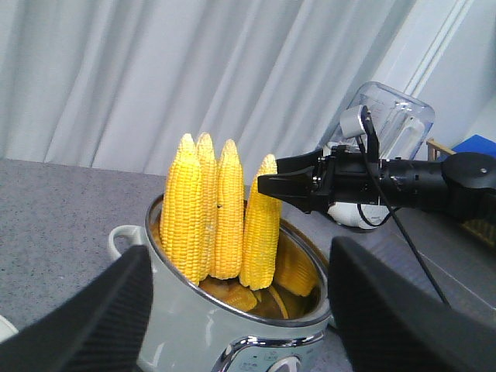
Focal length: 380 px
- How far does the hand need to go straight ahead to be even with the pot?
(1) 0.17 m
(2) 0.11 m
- 1
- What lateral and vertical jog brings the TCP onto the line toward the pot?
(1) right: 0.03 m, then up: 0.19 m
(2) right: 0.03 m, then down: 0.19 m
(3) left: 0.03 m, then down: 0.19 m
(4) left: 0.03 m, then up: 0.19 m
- 3
